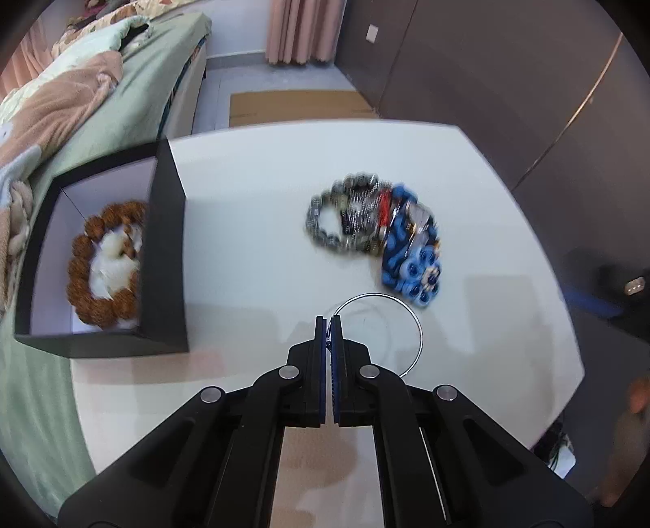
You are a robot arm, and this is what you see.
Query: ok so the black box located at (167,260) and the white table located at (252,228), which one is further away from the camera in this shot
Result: The white table is more distant.
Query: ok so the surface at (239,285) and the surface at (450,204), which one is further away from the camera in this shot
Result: The surface at (450,204) is more distant.
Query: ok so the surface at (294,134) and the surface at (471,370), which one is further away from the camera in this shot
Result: The surface at (294,134) is more distant.
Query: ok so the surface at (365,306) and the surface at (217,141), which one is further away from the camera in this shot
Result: The surface at (217,141) is more distant.
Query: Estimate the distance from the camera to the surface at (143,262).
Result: It's roughly 8.4 cm from the lens.
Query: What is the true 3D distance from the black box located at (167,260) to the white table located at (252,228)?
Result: 6.7 cm
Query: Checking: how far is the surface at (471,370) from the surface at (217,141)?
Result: About 28.6 cm apart.
